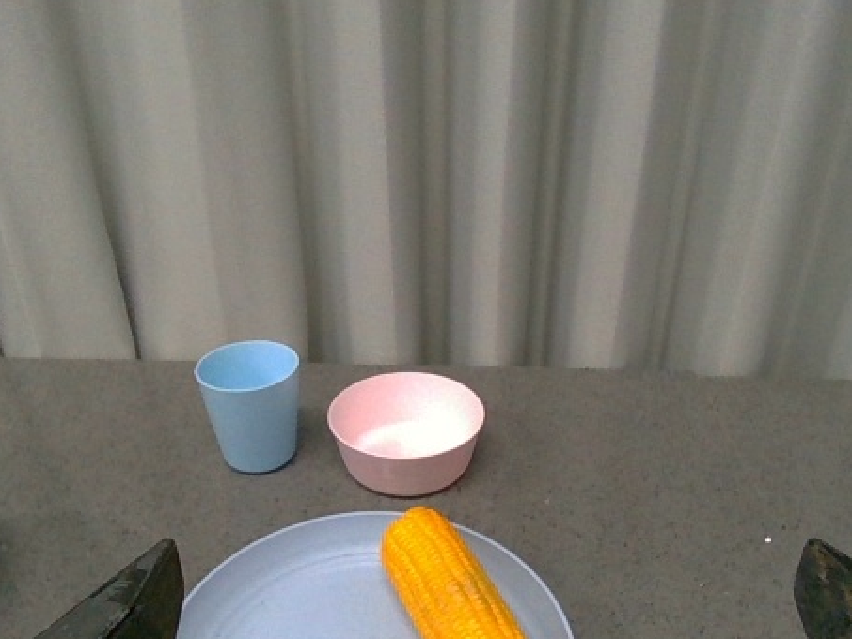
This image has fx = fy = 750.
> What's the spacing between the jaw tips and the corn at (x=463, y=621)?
The corn at (x=463, y=621) is 308 mm away.
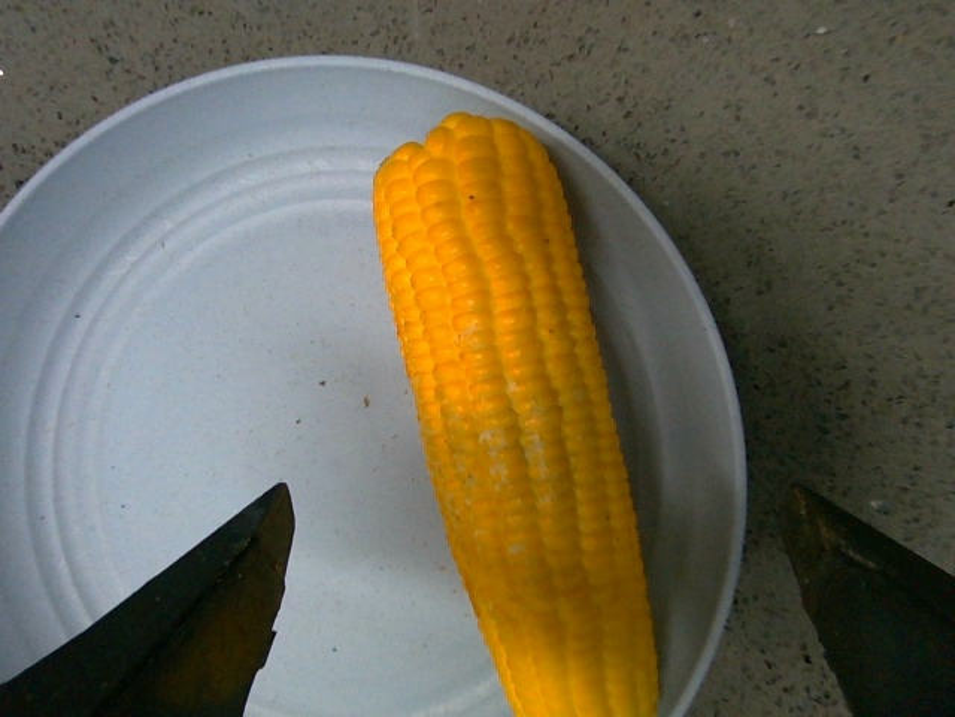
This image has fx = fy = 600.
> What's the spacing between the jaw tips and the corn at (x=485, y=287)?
The corn at (x=485, y=287) is 47 mm away.
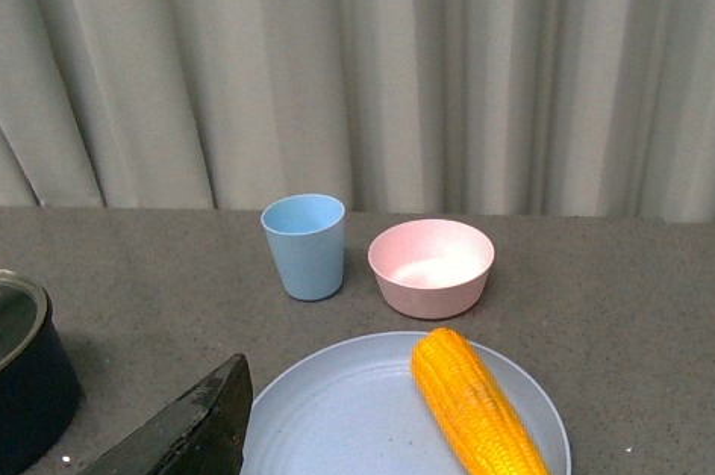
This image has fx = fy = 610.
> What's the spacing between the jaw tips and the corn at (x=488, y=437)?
The corn at (x=488, y=437) is 301 mm away.
